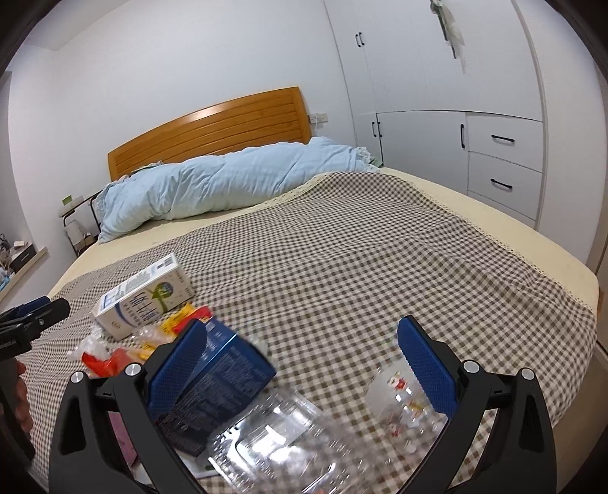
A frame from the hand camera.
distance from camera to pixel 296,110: 166.2 centimetres
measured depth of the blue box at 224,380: 15.7 centimetres
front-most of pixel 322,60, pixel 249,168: pixel 249,168
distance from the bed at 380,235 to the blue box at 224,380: 40.1 centimetres
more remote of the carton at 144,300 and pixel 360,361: the carton at 144,300
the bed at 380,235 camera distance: 46.2 centimetres
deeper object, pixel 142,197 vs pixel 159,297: pixel 142,197
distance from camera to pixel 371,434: 16.0 centimetres
